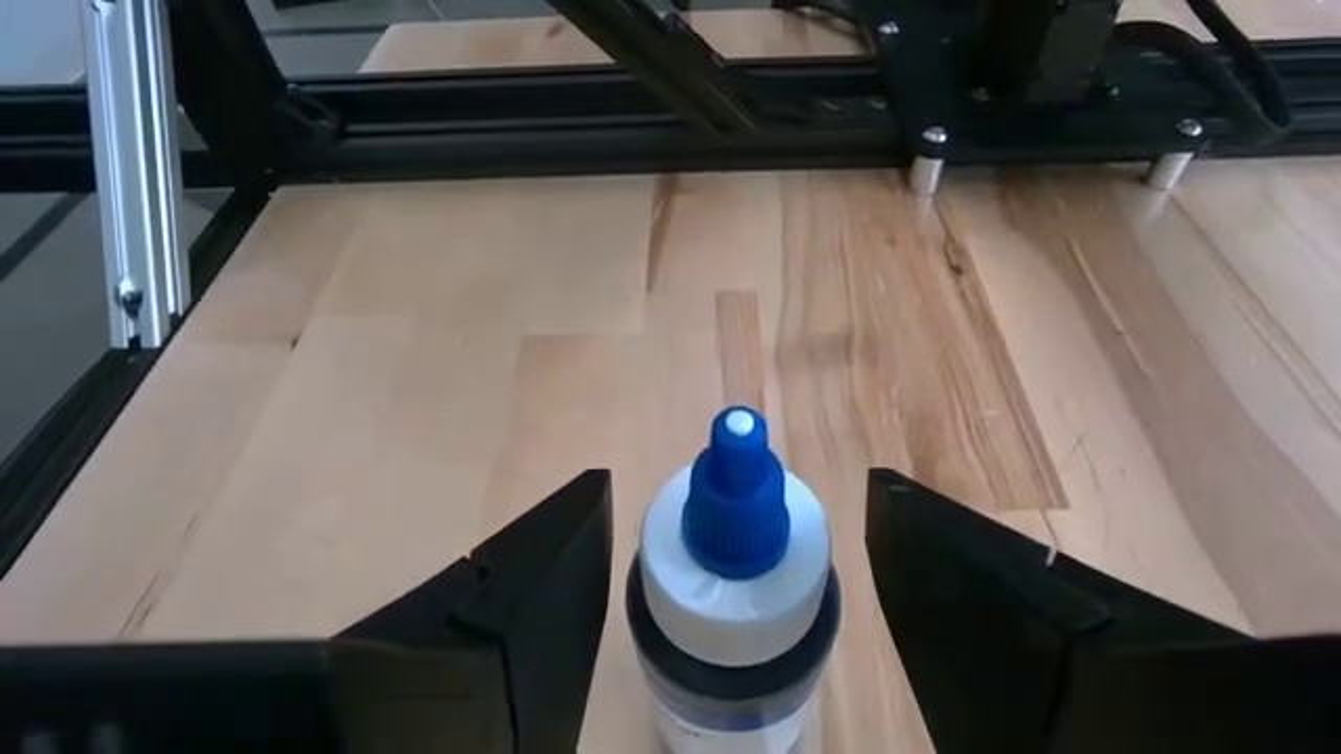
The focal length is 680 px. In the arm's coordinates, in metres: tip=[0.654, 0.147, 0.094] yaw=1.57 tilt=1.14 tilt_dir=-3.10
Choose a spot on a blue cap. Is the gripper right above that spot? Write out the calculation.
Blue cap: pixel (738, 522)
Spot straight below the gripper: (753, 693)
Gap right in the picture: about -0.002 m
Gap up in the picture: about -0.017 m (measured parallel to the ground, though from here the point appears above the landing spot)
Picture right, in the arm's axes = (cos(yaw), sin(yaw)) = (cos(1.57), sin(1.57)) = (0.001, 1.000)
Picture up, in the arm's axes = (-sin(yaw), cos(yaw)) = (-1.000, 0.001)
Move = gap right * picture right + gap up * picture up = -0.002 * (0.001, 1.000) + (-0.017) * (-1.000, 0.001) = (0.017, -0.002) m
Target = tip + move = (0.654, 0.147) + (0.017, -0.002) = (0.671, 0.145) m
Length of the move = sqrt(0.017^2 + (-0.002)^2) = 0.017 m
Lined up (within 0.02 m)? 0.017 < 0.02, so yes
